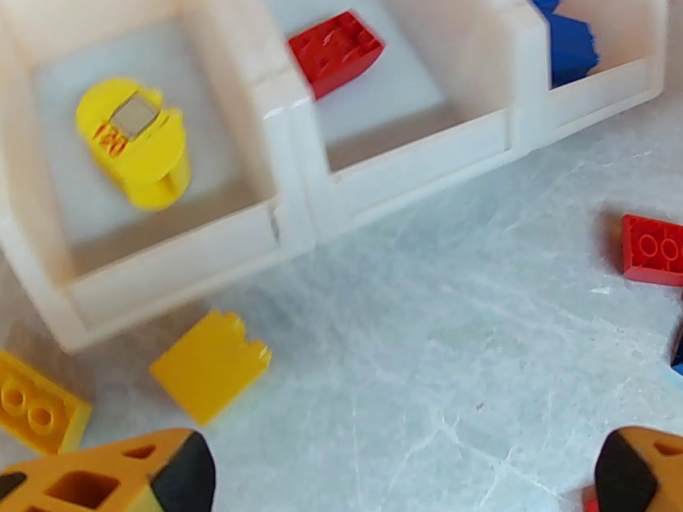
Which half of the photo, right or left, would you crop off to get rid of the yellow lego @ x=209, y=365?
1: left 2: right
1: left
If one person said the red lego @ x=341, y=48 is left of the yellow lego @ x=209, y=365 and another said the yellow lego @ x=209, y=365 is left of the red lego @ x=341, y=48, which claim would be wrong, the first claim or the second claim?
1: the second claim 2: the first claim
2: the first claim
